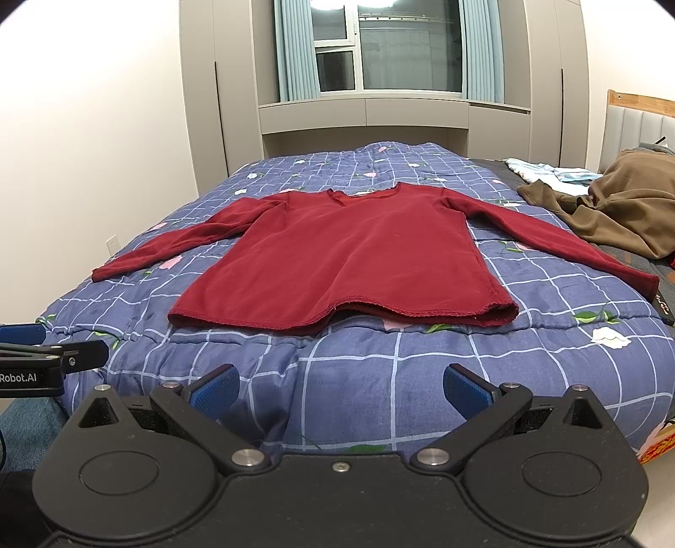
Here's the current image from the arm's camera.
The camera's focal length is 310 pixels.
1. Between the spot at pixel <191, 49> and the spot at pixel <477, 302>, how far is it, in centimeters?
about 242.2 cm
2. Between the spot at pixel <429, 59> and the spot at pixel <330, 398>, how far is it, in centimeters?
about 296.5 cm
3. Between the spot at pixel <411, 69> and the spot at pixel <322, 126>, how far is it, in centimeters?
about 118.0 cm
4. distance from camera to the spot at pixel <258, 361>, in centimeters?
about 27.8 cm
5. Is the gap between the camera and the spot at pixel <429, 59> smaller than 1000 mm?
no
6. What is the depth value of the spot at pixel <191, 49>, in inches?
about 61.1 in
